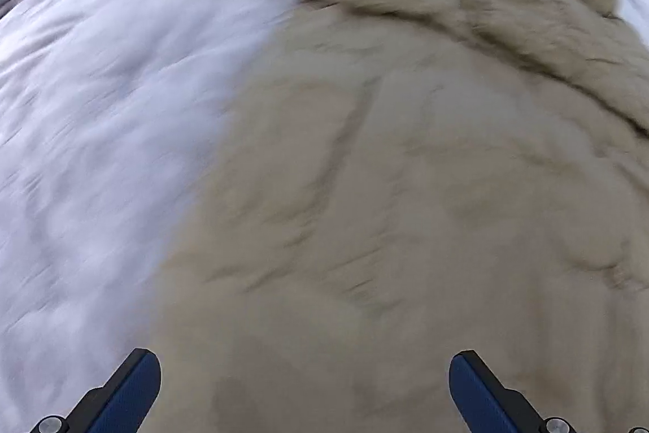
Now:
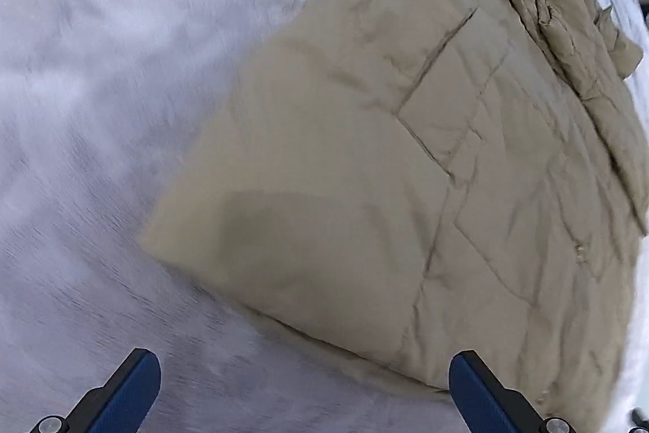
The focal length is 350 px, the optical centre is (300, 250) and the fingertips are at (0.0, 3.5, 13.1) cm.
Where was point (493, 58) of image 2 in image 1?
[406, 130]
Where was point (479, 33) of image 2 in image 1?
[385, 107]
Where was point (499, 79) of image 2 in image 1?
[424, 147]
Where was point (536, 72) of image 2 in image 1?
[488, 92]
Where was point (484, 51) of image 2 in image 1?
[393, 129]
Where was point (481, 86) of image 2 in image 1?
[397, 176]
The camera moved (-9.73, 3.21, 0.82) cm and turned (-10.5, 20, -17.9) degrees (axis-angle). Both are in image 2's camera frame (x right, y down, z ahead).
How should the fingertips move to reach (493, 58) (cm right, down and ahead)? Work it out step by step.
Same point in image 1: (406, 130)
Lens distortion: too large to triangulate
Depth ≈ 16.4 cm
Right of the camera ≈ 11.7 cm
Down from the camera ≈ -11.6 cm
From the fingertips = (right, down, depth) - fingertips = (11.7, -11.6, 16.4) - (0.0, 3.5, 13.1) = (11.7, -15.1, 3.3) cm
Between the fingers? no
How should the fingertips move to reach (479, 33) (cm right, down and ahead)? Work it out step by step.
Same point in image 1: (385, 107)
Lens distortion: too large to triangulate
Depth ≈ 16.1 cm
Right of the camera ≈ 10.9 cm
Down from the camera ≈ -13.2 cm
From the fingertips = (right, down, depth) - fingertips = (10.9, -13.2, 16.1) - (0.0, 3.5, 13.1) = (10.9, -16.7, 3.0) cm
Between the fingers? no
